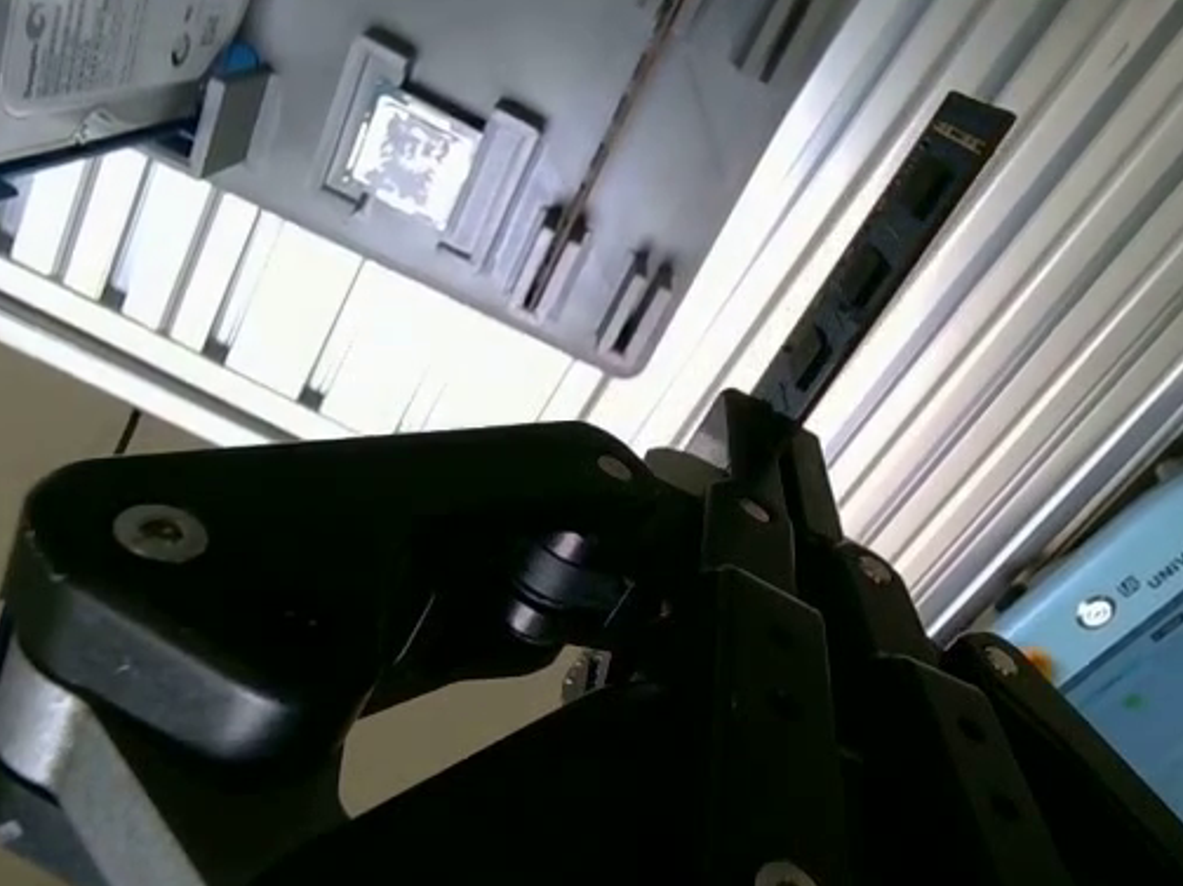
how wide the square silver processor chip @ (412, 153) is in mm? 37mm.
The square silver processor chip @ (412, 153) — depth in mm? 313mm.
